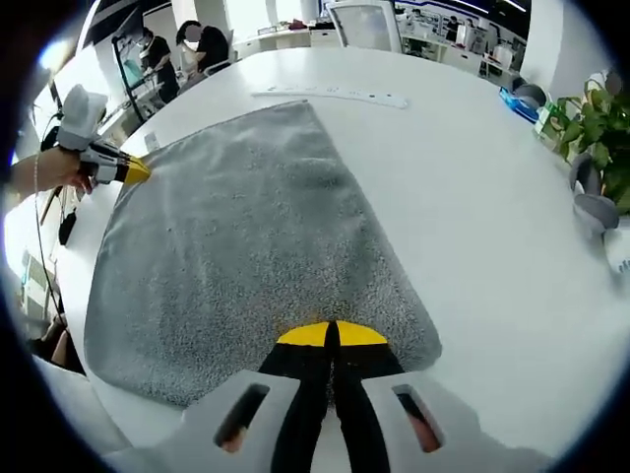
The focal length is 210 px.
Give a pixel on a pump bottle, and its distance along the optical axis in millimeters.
no pump bottle in view

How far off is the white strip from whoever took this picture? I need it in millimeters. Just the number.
291

